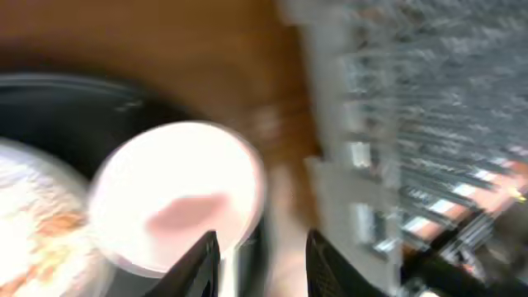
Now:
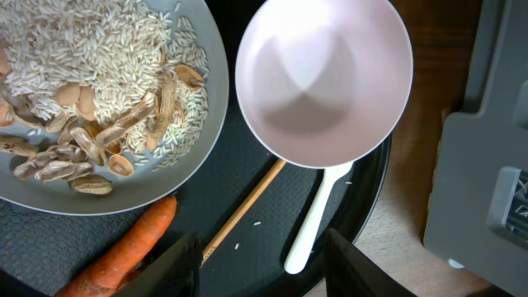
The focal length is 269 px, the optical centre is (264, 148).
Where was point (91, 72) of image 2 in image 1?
out of view
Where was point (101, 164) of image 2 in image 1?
out of view
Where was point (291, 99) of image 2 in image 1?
[155, 211]
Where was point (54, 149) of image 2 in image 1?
out of view
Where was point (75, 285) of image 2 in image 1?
out of view
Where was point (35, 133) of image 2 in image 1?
out of view
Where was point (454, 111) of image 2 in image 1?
[305, 157]
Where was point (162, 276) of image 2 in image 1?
on the gripper
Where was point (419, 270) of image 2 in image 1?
hidden
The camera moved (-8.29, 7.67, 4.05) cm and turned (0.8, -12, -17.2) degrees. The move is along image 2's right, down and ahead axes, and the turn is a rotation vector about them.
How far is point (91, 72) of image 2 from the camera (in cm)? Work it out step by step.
In image 1: out of view, so can't triangulate
Estimated depth ~ 16.3 cm
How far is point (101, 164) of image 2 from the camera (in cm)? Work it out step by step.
In image 1: out of view, so can't triangulate
Estimated depth ~ 19.4 cm
